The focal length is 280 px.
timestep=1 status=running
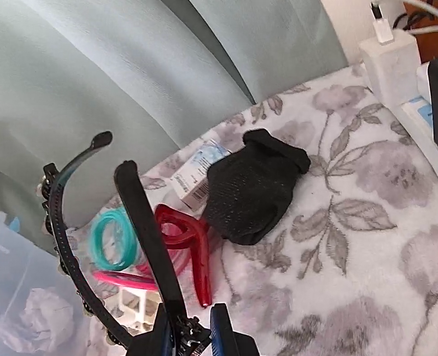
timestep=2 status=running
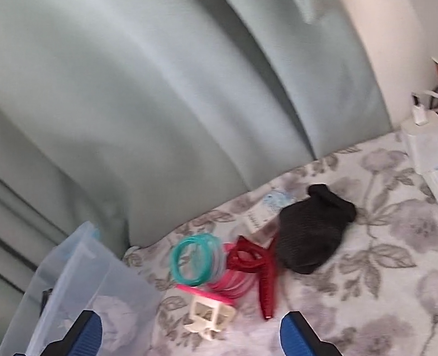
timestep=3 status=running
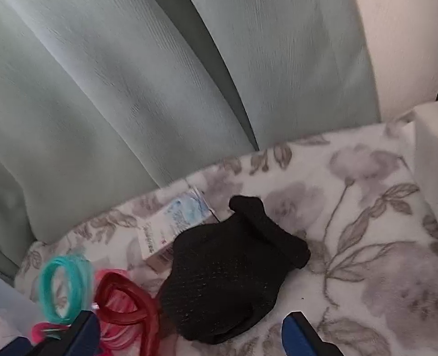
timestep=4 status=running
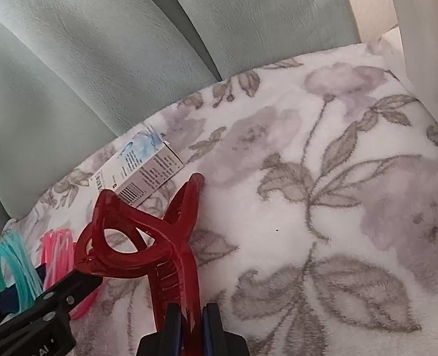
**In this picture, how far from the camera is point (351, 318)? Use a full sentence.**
The estimated depth of point (351, 318) from the camera is 94 mm.

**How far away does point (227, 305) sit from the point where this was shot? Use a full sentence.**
From the viewpoint of this photo, point (227, 305) is 125 mm away.

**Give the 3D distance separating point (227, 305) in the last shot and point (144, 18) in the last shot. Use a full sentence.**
Measured in 3D, the distance from point (227, 305) in the last shot to point (144, 18) in the last shot is 172 mm.

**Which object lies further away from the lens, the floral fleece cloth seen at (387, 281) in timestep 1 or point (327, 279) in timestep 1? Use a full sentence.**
Of the floral fleece cloth seen at (387, 281) in timestep 1 and point (327, 279) in timestep 1, the more distant from the viewpoint is point (327, 279) in timestep 1.

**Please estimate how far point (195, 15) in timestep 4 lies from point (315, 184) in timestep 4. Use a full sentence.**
Point (195, 15) in timestep 4 and point (315, 184) in timestep 4 are 121 mm apart.

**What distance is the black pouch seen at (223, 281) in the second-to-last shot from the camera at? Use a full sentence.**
Looking through the camera, the black pouch seen at (223, 281) in the second-to-last shot is about 150 mm away.

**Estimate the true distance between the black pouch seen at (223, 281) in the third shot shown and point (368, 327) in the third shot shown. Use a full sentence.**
The 3D distance between the black pouch seen at (223, 281) in the third shot shown and point (368, 327) in the third shot shown comes to 88 mm.

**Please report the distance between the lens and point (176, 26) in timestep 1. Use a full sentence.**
From the lens, point (176, 26) in timestep 1 is about 230 mm away.

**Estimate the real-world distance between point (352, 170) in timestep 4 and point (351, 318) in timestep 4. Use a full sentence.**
As the crow flies, point (352, 170) in timestep 4 to point (351, 318) in timestep 4 is 78 mm.

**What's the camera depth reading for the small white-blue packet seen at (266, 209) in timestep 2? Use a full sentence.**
In camera coordinates, the small white-blue packet seen at (266, 209) in timestep 2 has a depth of 354 mm.

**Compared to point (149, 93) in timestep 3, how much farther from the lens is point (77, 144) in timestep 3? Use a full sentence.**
The depth offset of point (77, 144) in timestep 3 relative to point (149, 93) in timestep 3 is 55 mm.

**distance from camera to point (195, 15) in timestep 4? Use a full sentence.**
The photo places point (195, 15) in timestep 4 at a depth of 149 mm.

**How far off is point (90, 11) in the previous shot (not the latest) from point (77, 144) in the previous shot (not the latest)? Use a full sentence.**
The vector from point (77, 144) in the previous shot (not the latest) to point (90, 11) in the previous shot (not the latest) has a length of 153 mm.

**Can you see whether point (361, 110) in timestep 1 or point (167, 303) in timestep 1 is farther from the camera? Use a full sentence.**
Of the two, point (361, 110) in timestep 1 and point (167, 303) in timestep 1, the farther is point (361, 110) in timestep 1.

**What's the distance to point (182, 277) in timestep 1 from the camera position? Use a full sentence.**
From the lens, point (182, 277) in timestep 1 is about 244 mm away.

